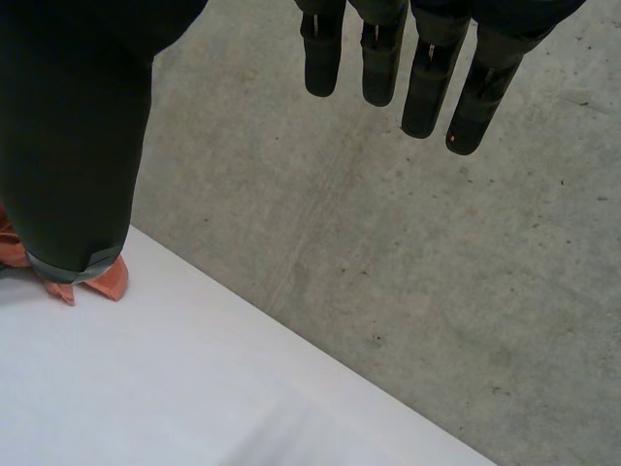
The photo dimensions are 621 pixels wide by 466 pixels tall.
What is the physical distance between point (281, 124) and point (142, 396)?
1.751 feet

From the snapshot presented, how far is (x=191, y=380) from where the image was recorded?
45.8cm

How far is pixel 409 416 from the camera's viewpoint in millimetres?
631

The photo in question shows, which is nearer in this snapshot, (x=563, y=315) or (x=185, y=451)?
(x=185, y=451)

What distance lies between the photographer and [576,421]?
0.579 metres

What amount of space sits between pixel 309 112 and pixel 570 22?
43.9 centimetres

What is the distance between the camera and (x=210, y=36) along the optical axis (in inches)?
31.86

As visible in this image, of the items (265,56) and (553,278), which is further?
(265,56)

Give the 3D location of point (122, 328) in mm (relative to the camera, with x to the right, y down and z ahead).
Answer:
(-238, 128, 491)

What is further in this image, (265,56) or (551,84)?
(265,56)

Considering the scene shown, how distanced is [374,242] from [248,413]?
36.0cm

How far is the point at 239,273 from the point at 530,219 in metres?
0.534

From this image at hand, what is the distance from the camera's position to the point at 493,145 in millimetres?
621

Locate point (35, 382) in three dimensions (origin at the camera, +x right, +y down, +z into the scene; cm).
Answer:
(-25.3, 14.3, 35.2)

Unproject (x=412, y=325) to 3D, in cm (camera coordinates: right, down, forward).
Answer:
(18.4, 16.7, 66.3)

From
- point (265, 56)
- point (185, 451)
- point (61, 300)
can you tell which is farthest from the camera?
point (265, 56)

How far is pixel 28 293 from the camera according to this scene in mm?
467

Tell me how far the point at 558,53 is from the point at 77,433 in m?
0.786

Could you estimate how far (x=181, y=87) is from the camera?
0.834 metres

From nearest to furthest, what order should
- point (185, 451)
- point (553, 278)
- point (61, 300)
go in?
point (185, 451)
point (61, 300)
point (553, 278)

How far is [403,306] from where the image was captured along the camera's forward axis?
0.669 meters

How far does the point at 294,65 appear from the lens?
74.2 centimetres

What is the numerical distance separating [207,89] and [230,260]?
36.6cm
